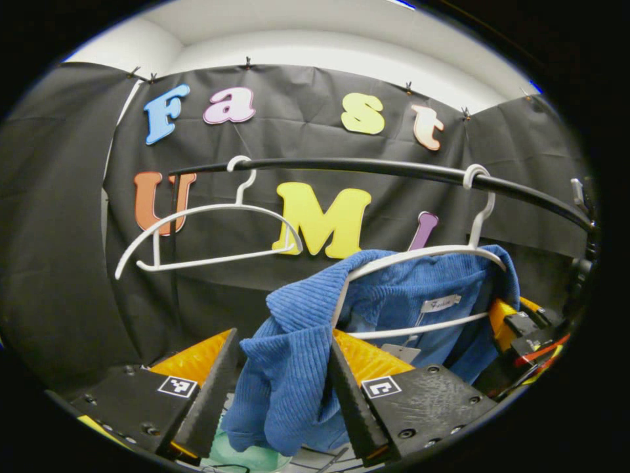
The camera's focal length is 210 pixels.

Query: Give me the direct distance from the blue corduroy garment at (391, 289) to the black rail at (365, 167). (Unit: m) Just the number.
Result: 0.14
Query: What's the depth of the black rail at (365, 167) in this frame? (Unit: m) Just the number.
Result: 0.21
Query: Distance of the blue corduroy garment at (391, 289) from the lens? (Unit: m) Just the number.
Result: 0.18
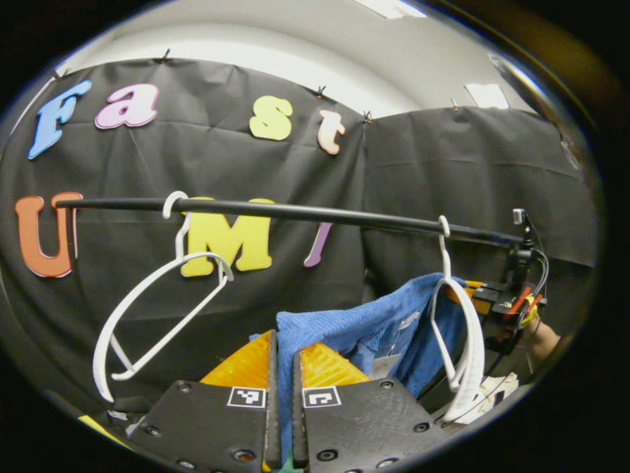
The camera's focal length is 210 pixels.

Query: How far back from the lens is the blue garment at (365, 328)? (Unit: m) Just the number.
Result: 0.16
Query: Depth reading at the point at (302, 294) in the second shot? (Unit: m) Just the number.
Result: 0.87
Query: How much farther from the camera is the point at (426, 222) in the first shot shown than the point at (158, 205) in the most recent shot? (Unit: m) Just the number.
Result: 0.56
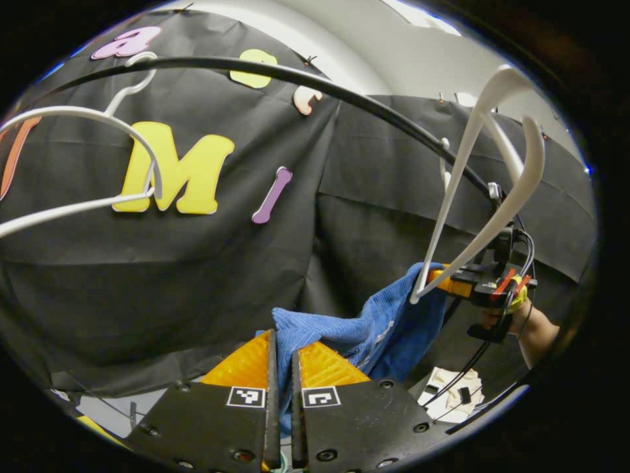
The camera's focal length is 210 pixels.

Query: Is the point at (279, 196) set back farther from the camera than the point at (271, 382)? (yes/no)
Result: Yes.
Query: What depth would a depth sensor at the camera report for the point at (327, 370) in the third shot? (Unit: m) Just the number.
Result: 0.08
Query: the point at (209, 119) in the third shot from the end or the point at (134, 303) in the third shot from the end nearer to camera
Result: point at (209, 119) in the third shot from the end
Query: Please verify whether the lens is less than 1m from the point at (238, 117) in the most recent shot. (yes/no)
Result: Yes.
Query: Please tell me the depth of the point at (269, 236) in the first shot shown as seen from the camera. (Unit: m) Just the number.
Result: 0.70
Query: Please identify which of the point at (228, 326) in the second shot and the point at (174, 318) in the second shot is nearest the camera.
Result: point at (174, 318) in the second shot
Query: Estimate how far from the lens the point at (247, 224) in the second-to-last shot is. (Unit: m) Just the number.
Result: 0.65
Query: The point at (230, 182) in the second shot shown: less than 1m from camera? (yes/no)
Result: Yes.
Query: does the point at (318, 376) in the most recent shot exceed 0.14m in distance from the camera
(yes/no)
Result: No.
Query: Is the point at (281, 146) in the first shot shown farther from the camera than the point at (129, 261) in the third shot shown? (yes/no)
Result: Yes.
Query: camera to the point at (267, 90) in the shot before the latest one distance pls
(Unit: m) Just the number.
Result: 0.62
